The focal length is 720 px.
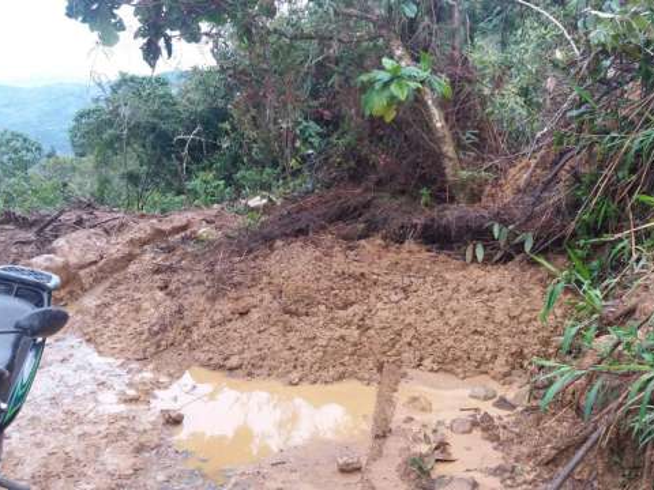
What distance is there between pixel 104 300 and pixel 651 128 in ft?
13.1

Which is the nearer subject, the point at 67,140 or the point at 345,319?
the point at 345,319

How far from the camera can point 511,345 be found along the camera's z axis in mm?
3964

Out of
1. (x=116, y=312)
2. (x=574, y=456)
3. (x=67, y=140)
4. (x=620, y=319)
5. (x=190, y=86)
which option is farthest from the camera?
(x=67, y=140)

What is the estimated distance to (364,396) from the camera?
12.8 ft

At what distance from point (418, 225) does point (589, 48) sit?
1697mm

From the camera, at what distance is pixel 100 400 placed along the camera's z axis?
4064 millimetres

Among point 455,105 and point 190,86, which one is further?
point 190,86

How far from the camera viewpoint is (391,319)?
14.3 ft

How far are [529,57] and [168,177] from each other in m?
6.57

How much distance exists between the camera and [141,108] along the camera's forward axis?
10.6 metres

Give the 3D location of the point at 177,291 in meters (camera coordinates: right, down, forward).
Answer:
(-1.10, 0.35, 5.37)

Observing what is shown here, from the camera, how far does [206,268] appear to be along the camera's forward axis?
5579 millimetres

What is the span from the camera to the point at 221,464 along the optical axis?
133 inches

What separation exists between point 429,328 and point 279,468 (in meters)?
1.35

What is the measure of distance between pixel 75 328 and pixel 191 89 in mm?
6031

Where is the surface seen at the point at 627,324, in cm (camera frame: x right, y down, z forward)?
(137, 36, 321)

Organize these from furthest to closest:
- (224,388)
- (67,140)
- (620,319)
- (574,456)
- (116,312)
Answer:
(67,140) > (116,312) > (224,388) > (620,319) > (574,456)

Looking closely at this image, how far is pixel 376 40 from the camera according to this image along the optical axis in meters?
5.84

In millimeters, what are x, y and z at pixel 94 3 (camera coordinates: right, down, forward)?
(-1457, -1519, 4573)

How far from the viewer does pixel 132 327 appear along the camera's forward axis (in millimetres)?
4994

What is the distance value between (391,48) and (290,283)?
85.8 inches

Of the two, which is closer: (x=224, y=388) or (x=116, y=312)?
(x=224, y=388)
